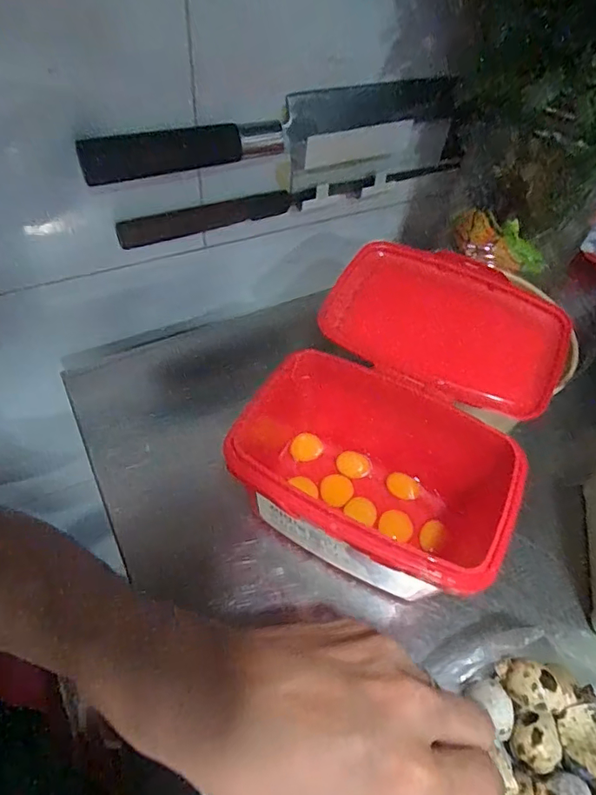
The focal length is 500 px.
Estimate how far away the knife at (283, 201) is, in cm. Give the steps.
Edges: (118, 238), (459, 164)
True size across the view ≈ 29.8 cm
Size in pixels = √((459 − 118)² + (238 − 164)²) = 349 px
Depth = focal length × true size ÷ size in pixels = 500 × 29.8 ÷ 349 = 42.7 cm
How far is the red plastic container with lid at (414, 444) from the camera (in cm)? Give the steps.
Edges: (486, 266), (335, 569)
True size across the view ≈ 23.6 cm
Size in pixels = √((486 − 335)² + (569 − 266)²) = 339 px
Depth = focal length × true size ÷ size in pixels = 500 × 23.6 ÷ 339 = 34.8 cm
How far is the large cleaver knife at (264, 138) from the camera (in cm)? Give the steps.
Edges: (83, 178), (452, 97)
True size across the view ≈ 29.4 cm
Size in pixels = √((452 − 83)² + (178 − 97)²) = 378 px
Depth = focal length × true size ÷ size in pixels = 500 × 29.4 ÷ 378 = 38.9 cm
